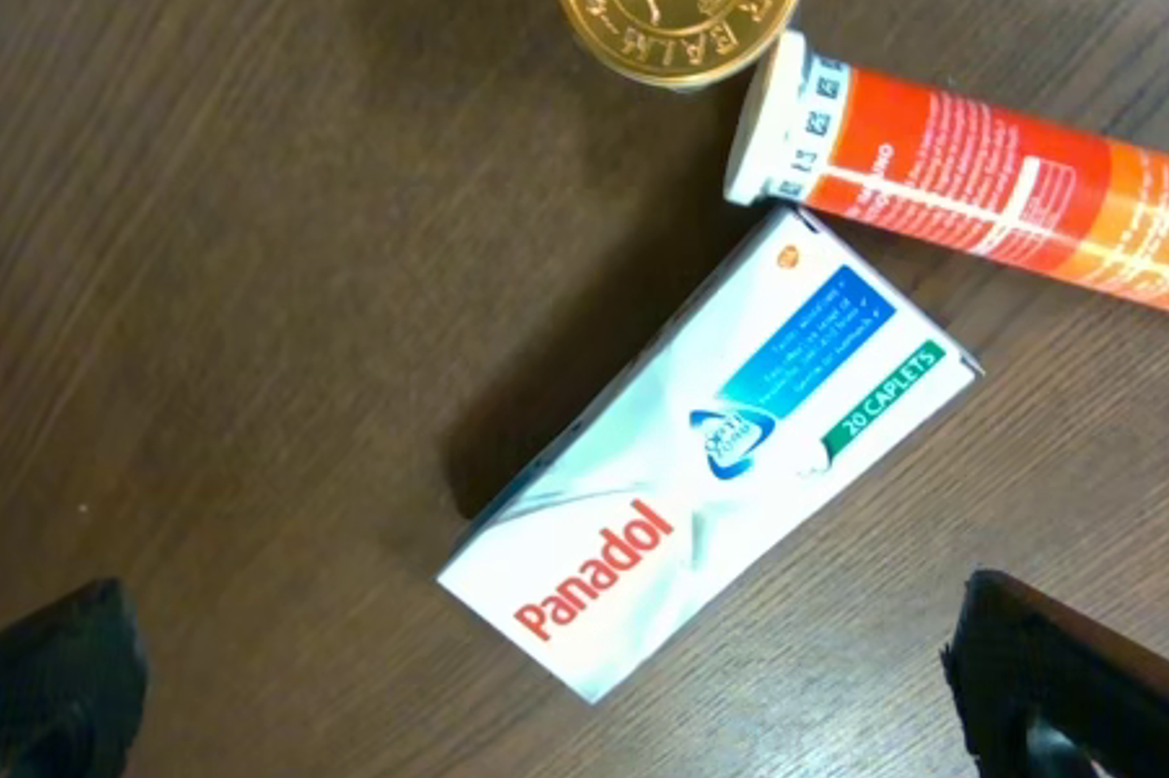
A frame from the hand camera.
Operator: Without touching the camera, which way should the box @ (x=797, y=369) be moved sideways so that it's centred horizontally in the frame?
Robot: left
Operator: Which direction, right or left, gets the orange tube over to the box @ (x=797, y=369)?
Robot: left
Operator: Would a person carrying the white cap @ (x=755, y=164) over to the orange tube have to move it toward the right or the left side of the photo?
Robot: right
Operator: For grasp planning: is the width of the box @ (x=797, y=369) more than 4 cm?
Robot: yes
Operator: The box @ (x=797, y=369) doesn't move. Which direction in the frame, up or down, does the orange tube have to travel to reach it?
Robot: down
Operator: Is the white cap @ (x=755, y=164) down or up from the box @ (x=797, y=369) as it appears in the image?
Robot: up
